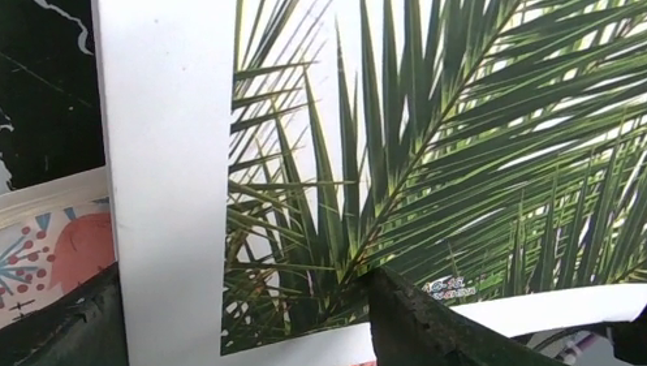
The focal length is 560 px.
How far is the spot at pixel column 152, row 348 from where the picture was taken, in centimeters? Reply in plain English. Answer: The camera sees the spot at pixel column 152, row 348 at a depth of 12.9 centimeters.
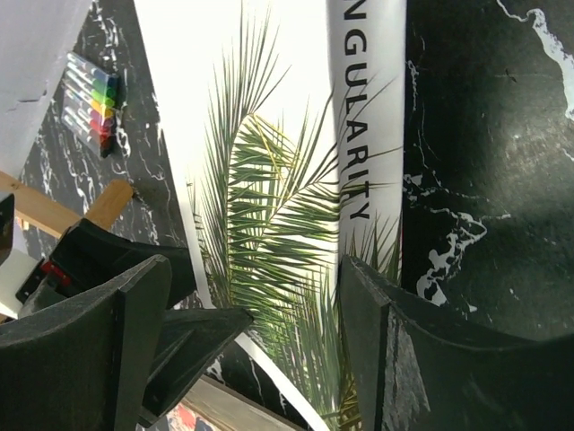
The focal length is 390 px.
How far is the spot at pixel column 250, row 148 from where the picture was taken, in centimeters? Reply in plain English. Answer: The camera sees the spot at pixel column 250, row 148 at a depth of 17.0 centimeters.
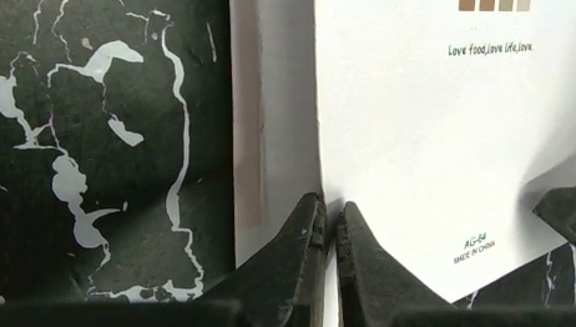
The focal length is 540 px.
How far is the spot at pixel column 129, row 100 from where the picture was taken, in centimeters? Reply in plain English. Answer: The camera sees the spot at pixel column 129, row 100 at a depth of 15.4 centimeters.
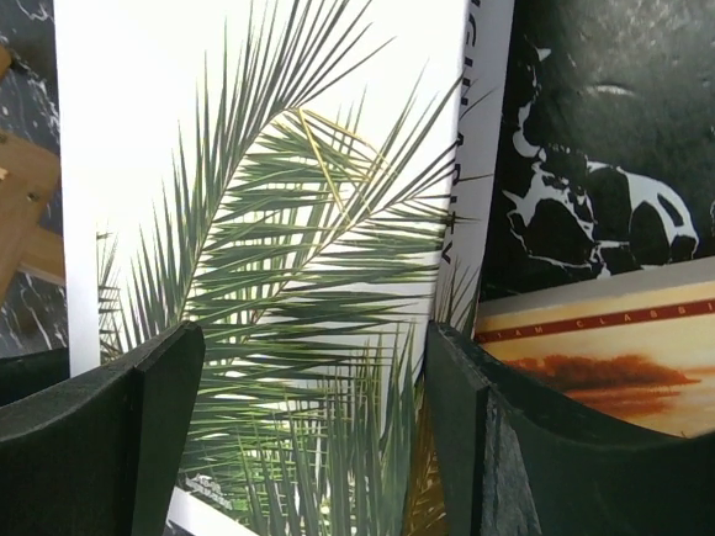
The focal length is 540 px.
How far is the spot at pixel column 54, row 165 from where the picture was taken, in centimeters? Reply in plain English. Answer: The camera sees the spot at pixel column 54, row 165 at a depth of 35.8 centimeters.
